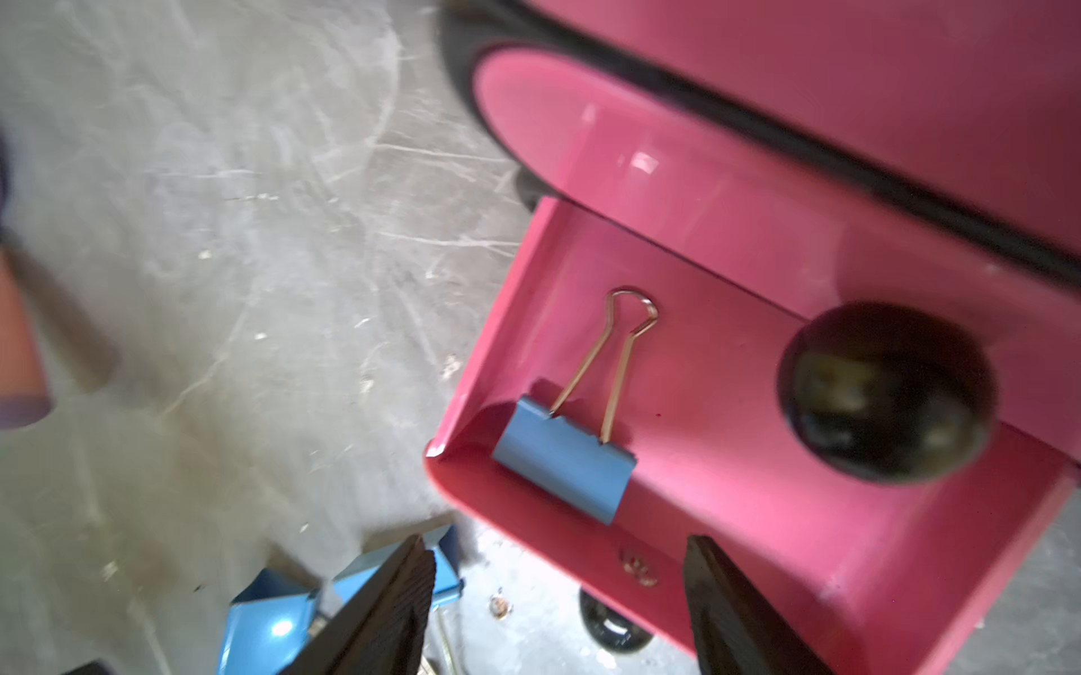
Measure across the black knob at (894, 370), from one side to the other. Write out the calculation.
True size ~ 2.8 cm
Edges: (859, 477), (915, 310)
Size in the image = sqrt((915 - 859)**2 + (477 - 310)**2) = 176 px
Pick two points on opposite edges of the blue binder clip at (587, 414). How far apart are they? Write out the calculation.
True size ~ 8.2 cm
Edges: (549, 492), (647, 297)
Size in the image = sqrt((647 - 549)**2 + (492 - 297)**2) = 218 px
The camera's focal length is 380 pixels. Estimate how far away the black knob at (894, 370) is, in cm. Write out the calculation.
Depth = focal length * true size / size in the image = 380 * 2.8 / 176 = 6.0 cm
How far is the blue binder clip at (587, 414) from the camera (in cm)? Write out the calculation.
Depth = focal length * true size / size in the image = 380 * 8.2 / 218 = 14.3 cm
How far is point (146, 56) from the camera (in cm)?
19.7
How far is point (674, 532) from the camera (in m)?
0.158
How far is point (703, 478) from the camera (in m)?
0.155
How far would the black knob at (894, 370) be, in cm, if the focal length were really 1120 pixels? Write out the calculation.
Depth = focal length * true size / size in the image = 1120 * 2.8 / 176 = 17.8 cm
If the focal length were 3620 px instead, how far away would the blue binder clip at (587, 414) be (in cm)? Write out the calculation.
Depth = focal length * true size / size in the image = 3620 * 8.2 / 218 = 136.2 cm
